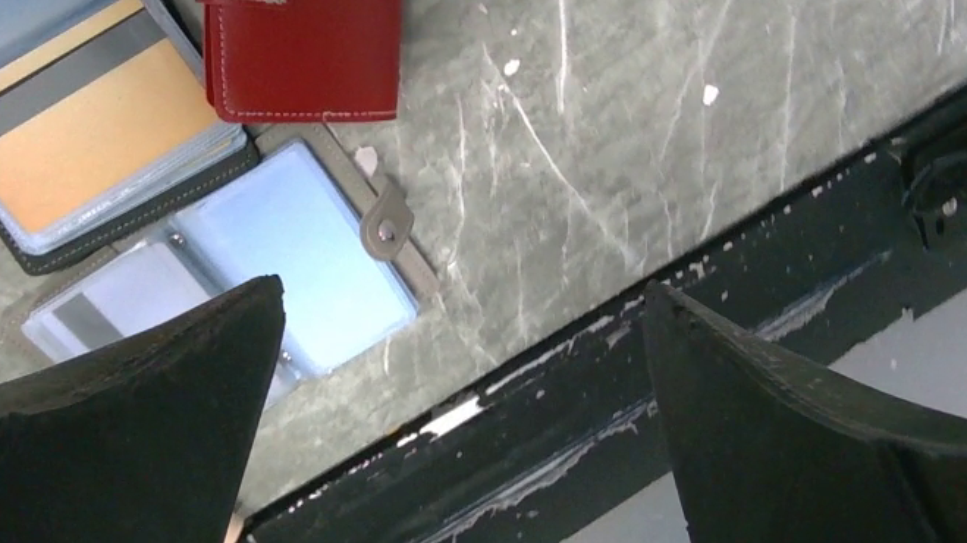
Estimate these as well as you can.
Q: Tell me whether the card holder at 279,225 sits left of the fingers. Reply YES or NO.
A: YES.
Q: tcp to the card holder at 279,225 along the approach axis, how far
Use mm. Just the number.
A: 88
